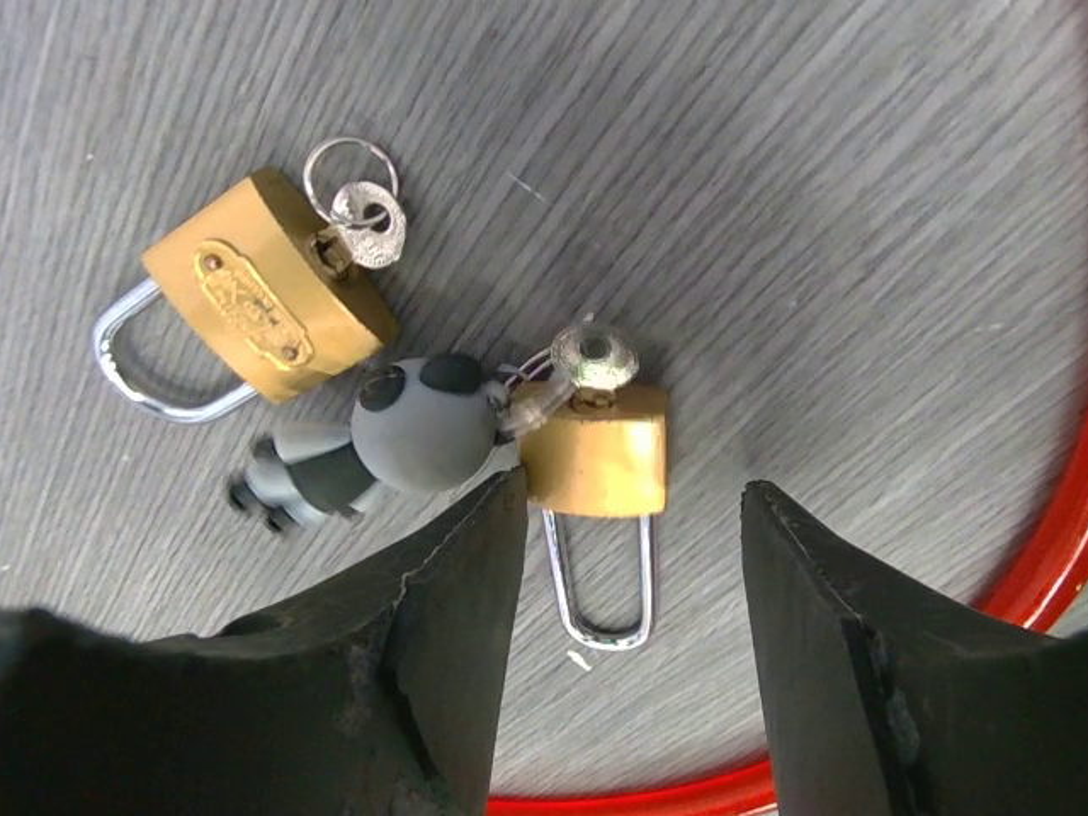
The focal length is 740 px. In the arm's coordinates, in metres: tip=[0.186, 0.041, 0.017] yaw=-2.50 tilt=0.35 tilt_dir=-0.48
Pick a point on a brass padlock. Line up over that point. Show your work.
Brass padlock: at (259, 279)
Where the gripper would land: (626, 493)
Gap right in the picture ≈ -0.064 m
Gap up in the picture ≈ 0.044 m
Picture right, in the arm's axes = (cos(yaw), sin(yaw)) = (cos(-2.50), sin(-2.50)) = (-0.801, -0.598)
Picture up, in the arm's axes = (-sin(yaw), cos(yaw)) = (0.598, -0.801)
Move = gap right · picture right + gap up · picture up = -0.064 · (-0.801, -0.598) + 0.044 · (0.598, -0.801) = (0.078, 0.003) m
Target = tip + move = (0.186, 0.041) + (0.078, 0.003) = (0.264, 0.044) m
Distance to move = √(0.078² + 0.003²) = 0.078 m
Lined up before moving (within 0.02 m)? 0.078 ≥ 0.02, so no
